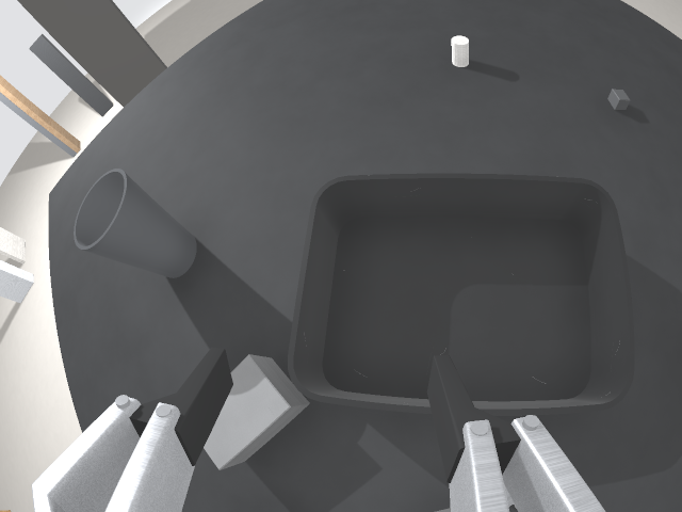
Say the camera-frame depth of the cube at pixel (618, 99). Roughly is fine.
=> 23 centimetres
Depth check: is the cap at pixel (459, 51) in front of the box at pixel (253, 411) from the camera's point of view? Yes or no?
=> No
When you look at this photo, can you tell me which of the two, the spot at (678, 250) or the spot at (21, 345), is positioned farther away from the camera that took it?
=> The spot at (21, 345)
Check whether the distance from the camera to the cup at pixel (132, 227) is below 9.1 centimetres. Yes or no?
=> No
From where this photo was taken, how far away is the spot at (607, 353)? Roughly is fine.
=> 16 centimetres
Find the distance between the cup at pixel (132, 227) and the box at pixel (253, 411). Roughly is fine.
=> 16 centimetres
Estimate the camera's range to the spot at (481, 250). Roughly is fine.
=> 23 centimetres
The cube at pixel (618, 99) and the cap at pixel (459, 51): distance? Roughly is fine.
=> 18 centimetres
